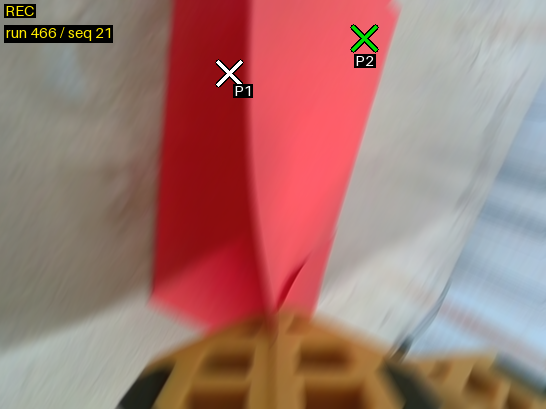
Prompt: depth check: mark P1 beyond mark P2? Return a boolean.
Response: False

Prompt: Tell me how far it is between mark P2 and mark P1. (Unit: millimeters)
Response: 70

